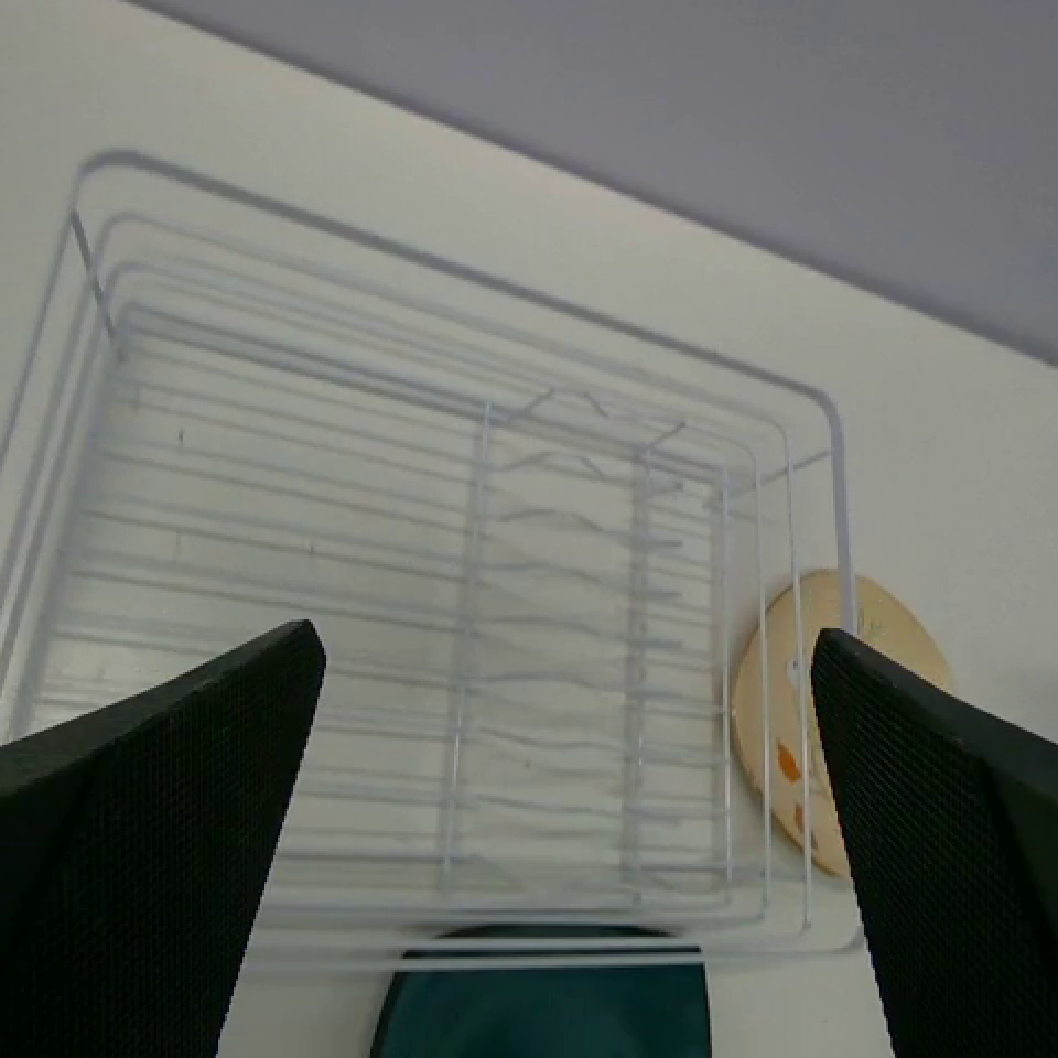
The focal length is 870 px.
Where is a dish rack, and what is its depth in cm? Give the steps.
Location: (534, 508)
Opposite edges: (337, 971), (551, 299)
Apparent size = √((551 − 337)² + (971 − 299)²) = 705 px
Actual size ≈ 40.6 cm
Distance = focal length × actual size / apparent size = 870 × 40.6 / 705 = 50.1 cm
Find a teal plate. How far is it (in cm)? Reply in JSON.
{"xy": [602, 1012], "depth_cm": 43.9}
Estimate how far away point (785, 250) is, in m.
0.699
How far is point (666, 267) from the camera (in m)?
0.632
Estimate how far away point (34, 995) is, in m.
0.076
